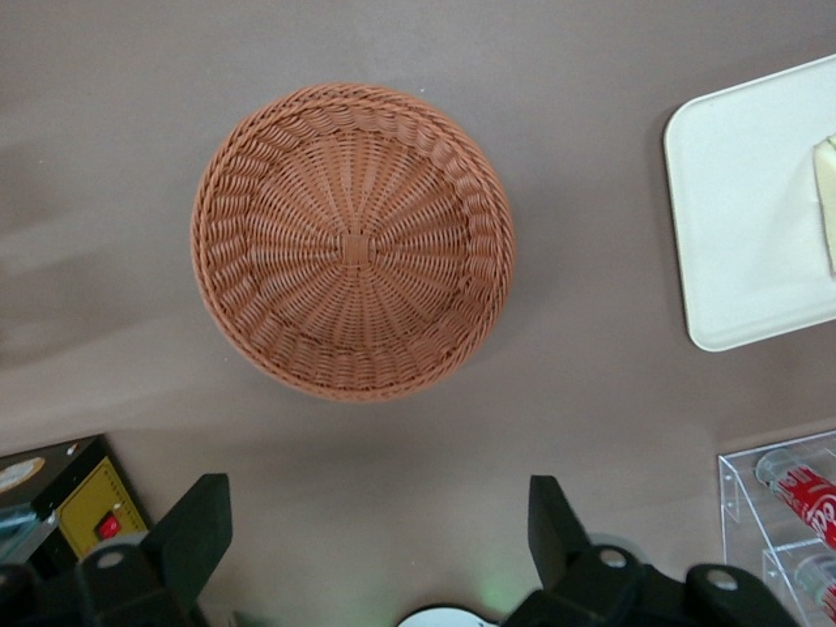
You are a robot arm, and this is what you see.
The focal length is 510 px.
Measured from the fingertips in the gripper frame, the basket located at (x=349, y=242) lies 5.7 centimetres left, 7.2 centimetres up and 35.4 centimetres forward.
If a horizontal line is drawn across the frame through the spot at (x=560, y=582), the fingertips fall above it.
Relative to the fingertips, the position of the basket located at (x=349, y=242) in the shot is higher.
